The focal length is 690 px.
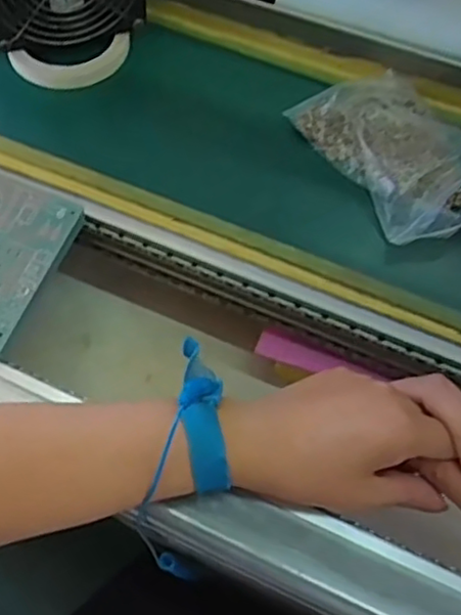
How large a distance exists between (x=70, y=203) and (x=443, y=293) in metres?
0.261

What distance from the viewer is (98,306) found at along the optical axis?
567 mm

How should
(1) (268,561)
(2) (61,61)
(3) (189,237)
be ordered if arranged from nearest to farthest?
(1) (268,561) < (3) (189,237) < (2) (61,61)

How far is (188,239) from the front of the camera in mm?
482

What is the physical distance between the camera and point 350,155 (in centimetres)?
52.1

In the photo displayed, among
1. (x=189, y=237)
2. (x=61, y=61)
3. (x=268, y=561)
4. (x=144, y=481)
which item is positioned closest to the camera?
(x=144, y=481)

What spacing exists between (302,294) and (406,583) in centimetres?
18.7

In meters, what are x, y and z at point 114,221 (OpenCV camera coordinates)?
(-0.084, -0.061, 0.487)

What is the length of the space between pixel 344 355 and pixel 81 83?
0.307 m

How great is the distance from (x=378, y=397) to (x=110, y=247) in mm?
230

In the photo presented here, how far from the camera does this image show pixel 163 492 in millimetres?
372

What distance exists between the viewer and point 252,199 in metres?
0.541

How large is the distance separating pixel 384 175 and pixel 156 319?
0.206m

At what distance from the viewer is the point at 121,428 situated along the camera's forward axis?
365 mm

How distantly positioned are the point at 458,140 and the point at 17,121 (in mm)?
350

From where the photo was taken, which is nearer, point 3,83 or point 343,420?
point 343,420

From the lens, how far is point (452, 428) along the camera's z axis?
39.8 cm

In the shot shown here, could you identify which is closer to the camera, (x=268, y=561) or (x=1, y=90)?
(x=268, y=561)

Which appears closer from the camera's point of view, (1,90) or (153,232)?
(153,232)

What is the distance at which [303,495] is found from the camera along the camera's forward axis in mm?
391

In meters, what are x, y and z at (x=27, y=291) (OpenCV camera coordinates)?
(-0.136, -0.011, 0.444)

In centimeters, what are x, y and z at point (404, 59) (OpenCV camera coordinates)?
(12.7, -18.6, 54.8)

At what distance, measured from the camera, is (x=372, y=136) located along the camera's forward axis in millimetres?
530
